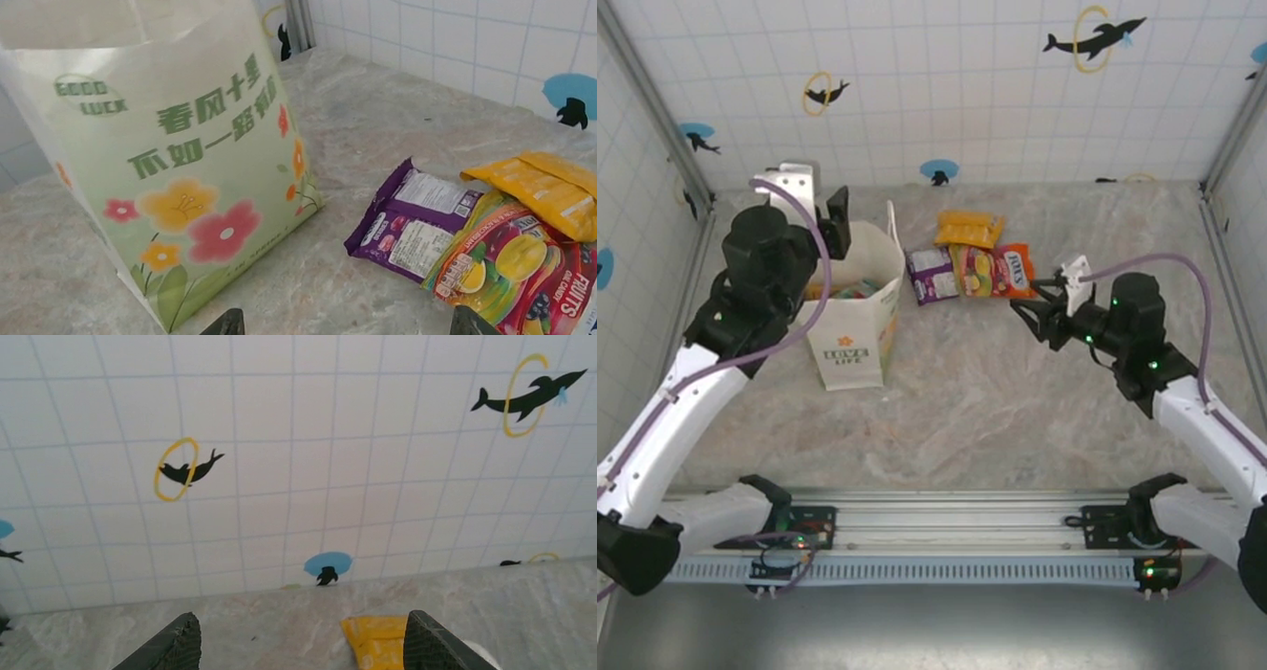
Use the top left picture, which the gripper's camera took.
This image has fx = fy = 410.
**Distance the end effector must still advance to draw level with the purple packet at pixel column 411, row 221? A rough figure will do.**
27 centimeters.

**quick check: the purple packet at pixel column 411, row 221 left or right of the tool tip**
Right.

